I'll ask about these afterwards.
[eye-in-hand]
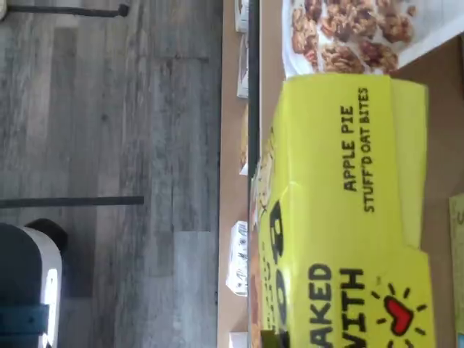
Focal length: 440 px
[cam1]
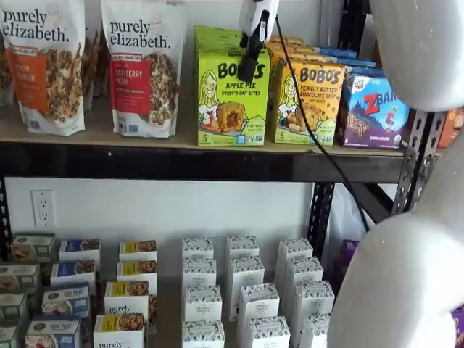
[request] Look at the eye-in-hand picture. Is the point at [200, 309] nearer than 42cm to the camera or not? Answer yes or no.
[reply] no
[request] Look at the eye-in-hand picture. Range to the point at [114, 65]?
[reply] about 105.8cm
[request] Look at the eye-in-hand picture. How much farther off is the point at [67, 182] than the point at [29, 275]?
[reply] about 36.2cm
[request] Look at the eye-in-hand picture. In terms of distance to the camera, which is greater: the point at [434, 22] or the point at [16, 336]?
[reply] the point at [16, 336]
